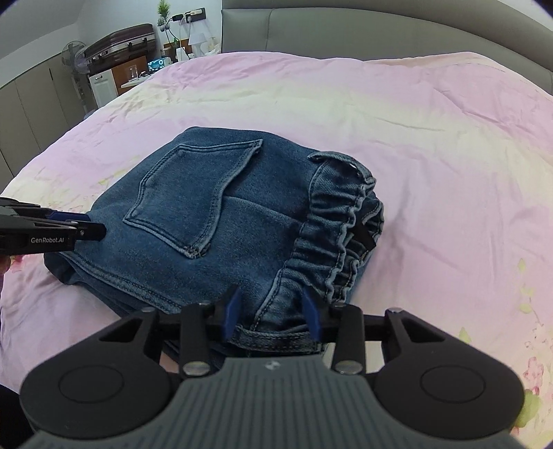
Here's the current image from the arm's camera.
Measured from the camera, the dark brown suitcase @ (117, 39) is 1.039 m away.
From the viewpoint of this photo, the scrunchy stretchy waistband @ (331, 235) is 0.135 m away.
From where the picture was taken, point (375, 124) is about 0.374 m away.
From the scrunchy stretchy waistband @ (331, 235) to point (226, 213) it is 0.085 m.
